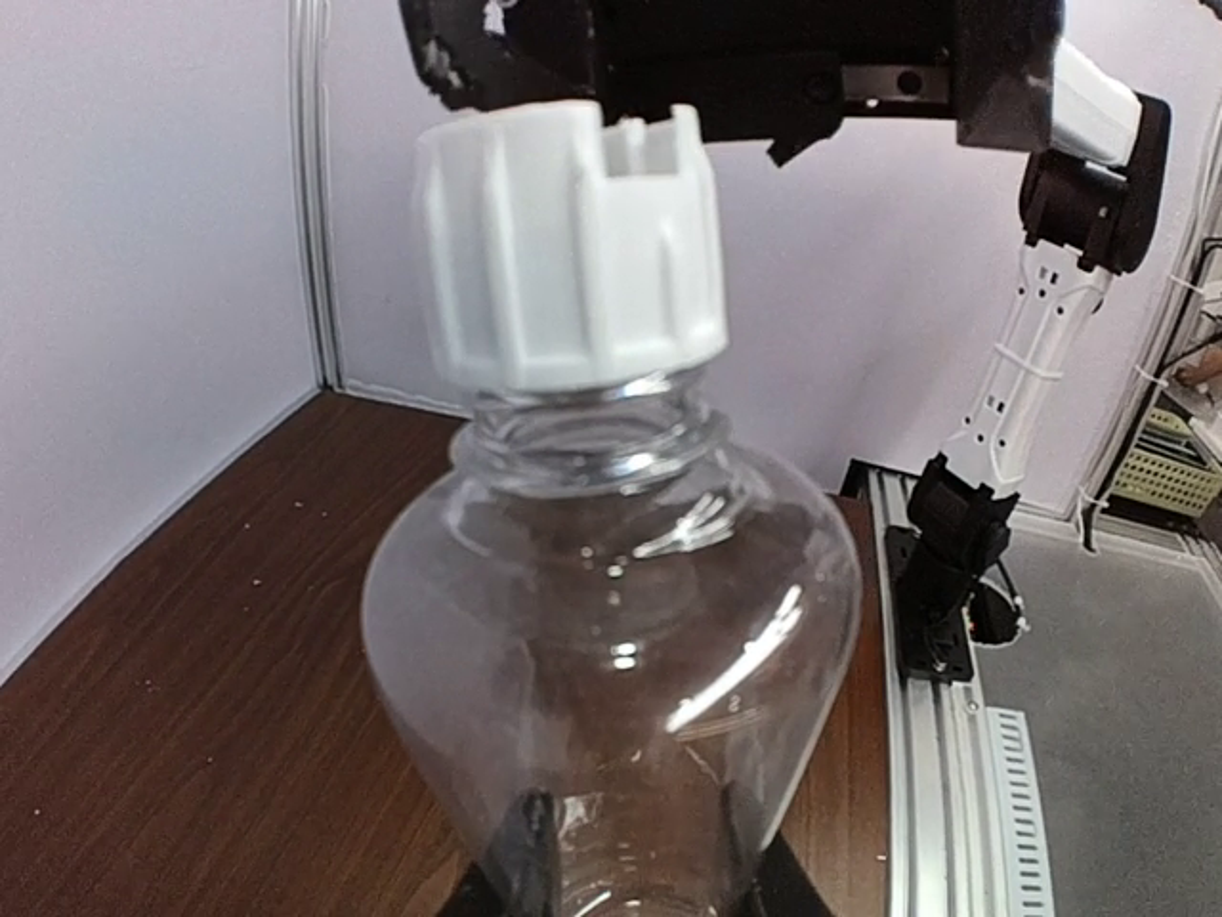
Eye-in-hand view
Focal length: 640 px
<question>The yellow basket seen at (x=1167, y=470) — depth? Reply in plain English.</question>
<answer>Estimated at 70.9 centimeters.</answer>
